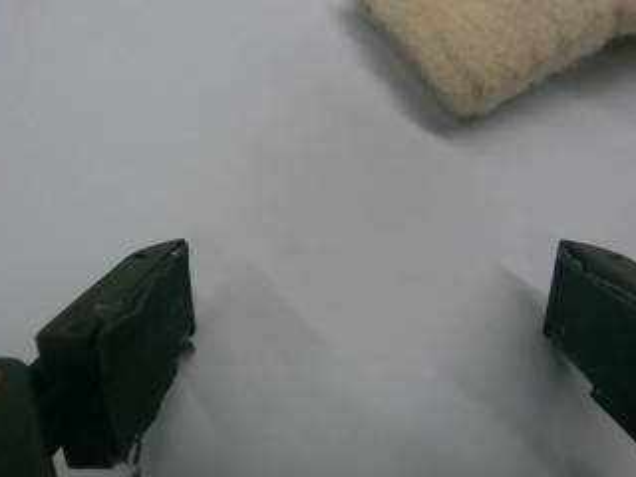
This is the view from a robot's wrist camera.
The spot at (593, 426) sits 9.1cm from the camera.
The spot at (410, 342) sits 10.0cm from the camera.
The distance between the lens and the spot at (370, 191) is 12.0cm.
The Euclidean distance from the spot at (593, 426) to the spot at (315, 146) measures 9.8cm.
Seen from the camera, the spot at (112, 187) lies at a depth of 12.4cm.
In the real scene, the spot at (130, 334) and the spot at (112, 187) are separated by 7.0cm, point to point.
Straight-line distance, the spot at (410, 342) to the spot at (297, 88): 8.8cm.
